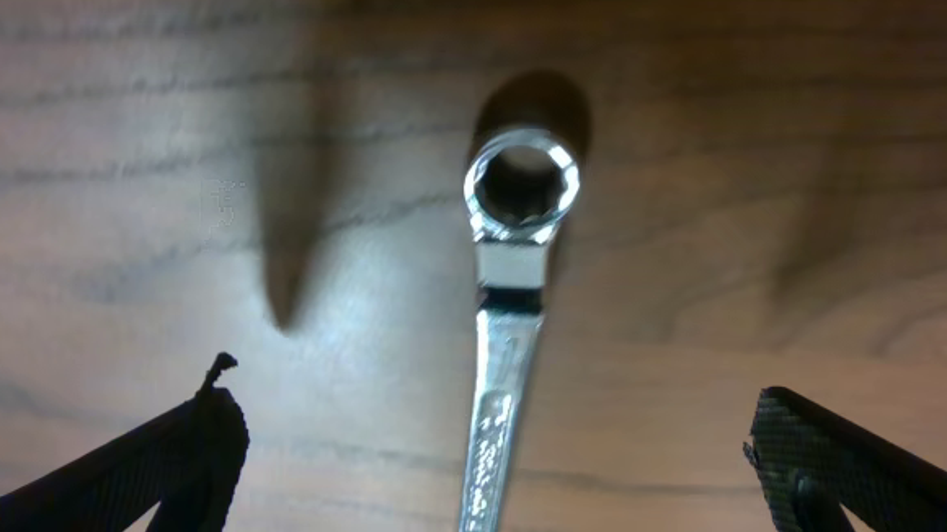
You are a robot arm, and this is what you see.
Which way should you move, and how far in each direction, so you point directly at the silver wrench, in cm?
0.5cm to the right / 4.3cm up.

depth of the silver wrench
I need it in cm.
~8.9cm.

